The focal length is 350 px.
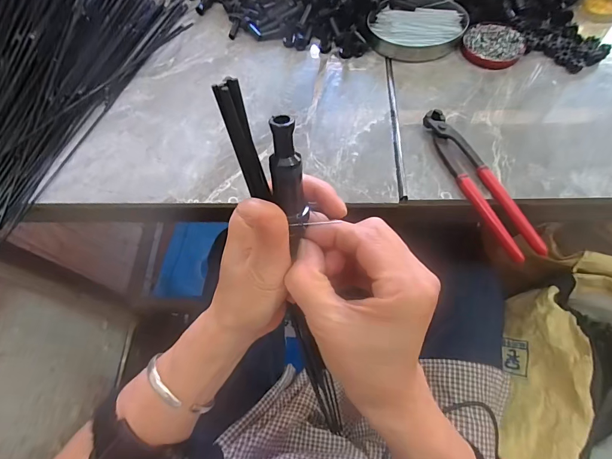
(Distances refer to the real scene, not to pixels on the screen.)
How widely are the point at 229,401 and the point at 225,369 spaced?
0.23 meters

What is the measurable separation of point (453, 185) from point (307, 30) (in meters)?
0.31

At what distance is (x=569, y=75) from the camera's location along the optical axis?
17.82 inches

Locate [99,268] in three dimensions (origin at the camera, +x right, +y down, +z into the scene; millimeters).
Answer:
(-557, 104, 945)

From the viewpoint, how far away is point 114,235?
97.1cm

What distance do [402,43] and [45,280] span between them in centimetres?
81.1

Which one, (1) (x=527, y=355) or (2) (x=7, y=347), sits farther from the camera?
(2) (x=7, y=347)

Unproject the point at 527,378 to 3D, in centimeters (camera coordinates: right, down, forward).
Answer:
(31.3, 21.0, 48.2)

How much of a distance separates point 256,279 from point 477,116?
1.218ft

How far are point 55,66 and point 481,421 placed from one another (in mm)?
707

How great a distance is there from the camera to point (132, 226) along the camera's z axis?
3.374ft

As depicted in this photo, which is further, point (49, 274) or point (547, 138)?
point (49, 274)

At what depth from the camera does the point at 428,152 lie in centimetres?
41.6

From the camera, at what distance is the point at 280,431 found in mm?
430

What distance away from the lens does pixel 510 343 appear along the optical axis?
0.51 m

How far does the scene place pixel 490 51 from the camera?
46.7 cm

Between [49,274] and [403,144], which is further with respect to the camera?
[49,274]

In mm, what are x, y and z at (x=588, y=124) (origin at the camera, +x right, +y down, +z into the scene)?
(344, -127, 417)

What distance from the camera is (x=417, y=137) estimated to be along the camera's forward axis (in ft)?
1.40

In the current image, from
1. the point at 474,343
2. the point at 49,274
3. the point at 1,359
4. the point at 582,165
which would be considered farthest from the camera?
the point at 49,274

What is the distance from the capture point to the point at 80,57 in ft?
1.57

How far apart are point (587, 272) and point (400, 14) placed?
463mm

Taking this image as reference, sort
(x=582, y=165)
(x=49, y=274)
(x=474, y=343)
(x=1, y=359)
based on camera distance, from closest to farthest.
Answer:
(x=582, y=165), (x=474, y=343), (x=1, y=359), (x=49, y=274)
